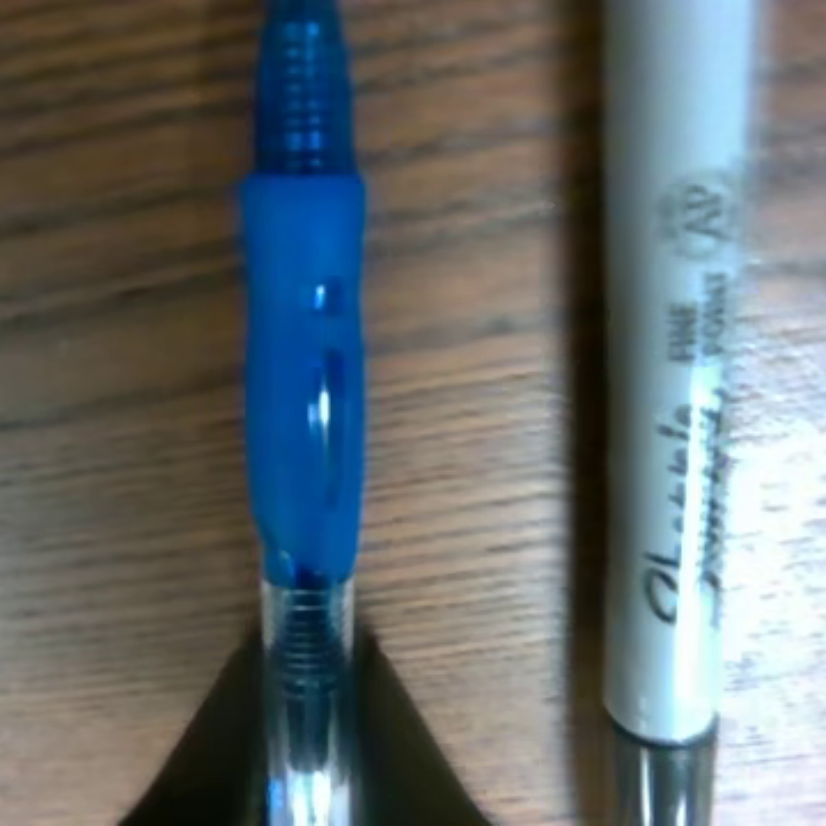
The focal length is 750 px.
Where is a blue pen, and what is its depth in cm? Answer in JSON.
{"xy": [301, 186], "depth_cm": 6.8}
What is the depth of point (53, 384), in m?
0.08
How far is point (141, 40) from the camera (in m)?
0.07
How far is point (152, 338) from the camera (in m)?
0.08
